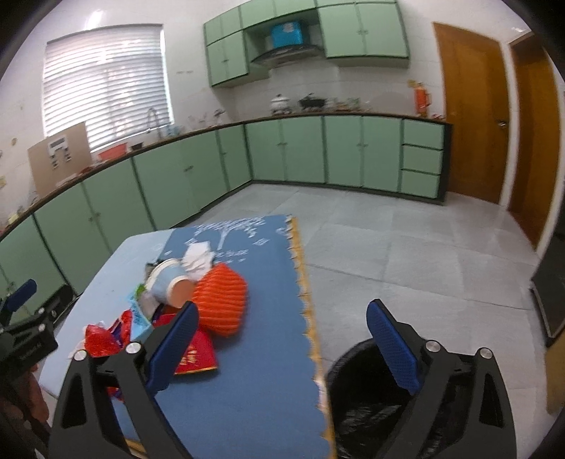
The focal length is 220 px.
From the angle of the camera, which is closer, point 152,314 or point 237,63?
point 152,314

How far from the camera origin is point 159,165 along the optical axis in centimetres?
148.1

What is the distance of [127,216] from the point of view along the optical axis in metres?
1.338

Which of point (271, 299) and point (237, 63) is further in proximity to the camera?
point (237, 63)

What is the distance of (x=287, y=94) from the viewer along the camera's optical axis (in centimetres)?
229.1

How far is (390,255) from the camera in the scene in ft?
3.845

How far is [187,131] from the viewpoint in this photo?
214.4 cm

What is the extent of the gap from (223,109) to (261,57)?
1007 mm

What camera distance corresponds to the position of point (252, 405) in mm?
195

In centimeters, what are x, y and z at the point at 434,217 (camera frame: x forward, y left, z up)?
(147.9, -126.0, 19.5)

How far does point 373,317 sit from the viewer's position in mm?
103

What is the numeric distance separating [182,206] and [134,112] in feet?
3.915

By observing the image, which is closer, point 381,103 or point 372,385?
point 372,385

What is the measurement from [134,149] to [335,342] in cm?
181.9

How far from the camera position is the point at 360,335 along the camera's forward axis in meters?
0.775

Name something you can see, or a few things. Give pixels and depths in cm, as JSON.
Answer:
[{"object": "table", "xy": [268, 406], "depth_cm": 19.3}, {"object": "blue mat", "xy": [247, 395], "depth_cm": 20.6}, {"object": "ribbed ball", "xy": [221, 300], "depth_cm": 27.4}, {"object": "bin", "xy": [357, 395], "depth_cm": 49.5}, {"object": "cup", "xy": [170, 282], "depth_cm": 28.9}, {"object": "tissue", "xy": [198, 260], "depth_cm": 38.9}]

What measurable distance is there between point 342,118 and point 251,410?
208.1 centimetres

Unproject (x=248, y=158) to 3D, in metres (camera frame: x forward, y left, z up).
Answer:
(2.441, 0.408, 0.988)
